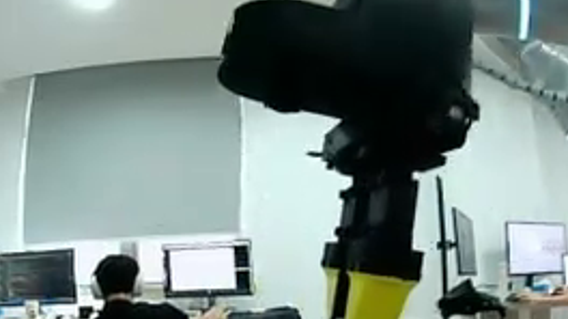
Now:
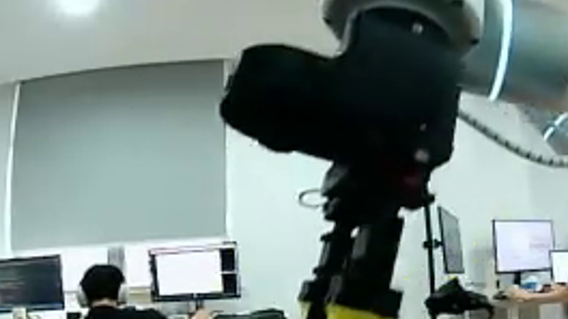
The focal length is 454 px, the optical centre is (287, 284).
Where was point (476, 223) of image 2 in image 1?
[489, 225]
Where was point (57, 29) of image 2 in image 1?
[71, 23]
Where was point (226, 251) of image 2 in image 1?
[240, 248]
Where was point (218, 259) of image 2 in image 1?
[231, 256]
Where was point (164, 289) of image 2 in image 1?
[177, 285]
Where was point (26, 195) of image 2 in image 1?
[40, 188]
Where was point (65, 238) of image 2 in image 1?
[78, 232]
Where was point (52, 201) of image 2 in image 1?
[65, 195]
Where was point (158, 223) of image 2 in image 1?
[171, 218]
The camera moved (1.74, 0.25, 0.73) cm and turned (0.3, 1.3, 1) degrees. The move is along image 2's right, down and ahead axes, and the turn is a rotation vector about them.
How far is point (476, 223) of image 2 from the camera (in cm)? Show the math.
Same point in image 1: (489, 225)
Lens distortion: too large to triangulate
Depth ≈ 294.9 cm
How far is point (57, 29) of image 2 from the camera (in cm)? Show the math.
Same point in image 1: (71, 23)
Lens distortion: too large to triangulate
Depth ≈ 206.7 cm
